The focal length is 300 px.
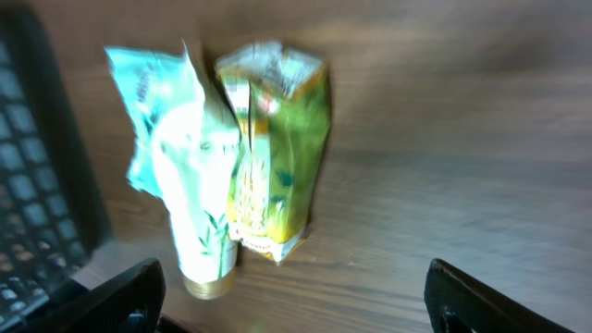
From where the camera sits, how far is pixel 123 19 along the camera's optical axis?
9.98 inches

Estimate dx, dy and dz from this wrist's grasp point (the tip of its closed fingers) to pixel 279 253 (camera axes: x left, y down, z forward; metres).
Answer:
(0.009, 0.025, 0.107)

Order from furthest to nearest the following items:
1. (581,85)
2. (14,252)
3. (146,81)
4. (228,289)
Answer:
1. (14,252)
2. (228,289)
3. (146,81)
4. (581,85)

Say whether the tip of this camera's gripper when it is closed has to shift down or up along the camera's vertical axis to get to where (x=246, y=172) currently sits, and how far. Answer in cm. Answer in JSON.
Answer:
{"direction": "up", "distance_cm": 3.1}

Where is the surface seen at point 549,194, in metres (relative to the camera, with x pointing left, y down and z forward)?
(-0.120, 0.014, 0.139)

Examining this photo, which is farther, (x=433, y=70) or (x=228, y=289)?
(x=228, y=289)

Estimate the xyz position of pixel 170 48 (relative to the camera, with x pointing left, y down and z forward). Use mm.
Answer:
(97, -92, 236)

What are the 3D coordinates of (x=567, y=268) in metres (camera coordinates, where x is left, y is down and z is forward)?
(-0.135, 0.051, 0.146)

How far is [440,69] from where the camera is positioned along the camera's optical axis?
14.5cm

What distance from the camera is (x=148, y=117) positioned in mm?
230

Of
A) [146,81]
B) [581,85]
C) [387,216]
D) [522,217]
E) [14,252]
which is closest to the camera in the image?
[581,85]

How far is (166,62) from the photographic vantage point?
8.61 inches

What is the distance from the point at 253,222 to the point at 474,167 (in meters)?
0.129

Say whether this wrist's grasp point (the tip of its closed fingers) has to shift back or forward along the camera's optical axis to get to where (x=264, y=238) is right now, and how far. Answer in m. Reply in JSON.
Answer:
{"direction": "forward", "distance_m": 0.101}

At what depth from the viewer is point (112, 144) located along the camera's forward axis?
340 mm

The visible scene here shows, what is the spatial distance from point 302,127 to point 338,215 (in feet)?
0.237

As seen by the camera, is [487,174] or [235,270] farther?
[235,270]

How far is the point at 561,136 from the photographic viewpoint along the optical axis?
0.425 ft

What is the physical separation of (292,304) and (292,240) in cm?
9.9

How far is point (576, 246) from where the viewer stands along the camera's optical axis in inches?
5.55

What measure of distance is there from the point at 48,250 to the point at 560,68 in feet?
1.663

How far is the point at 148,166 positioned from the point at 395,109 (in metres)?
0.201

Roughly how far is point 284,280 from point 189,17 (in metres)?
0.226

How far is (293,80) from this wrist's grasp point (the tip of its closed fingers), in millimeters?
110

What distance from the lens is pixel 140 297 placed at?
0.081m

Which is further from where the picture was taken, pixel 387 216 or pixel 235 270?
pixel 235 270

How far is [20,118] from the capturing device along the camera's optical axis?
324 mm
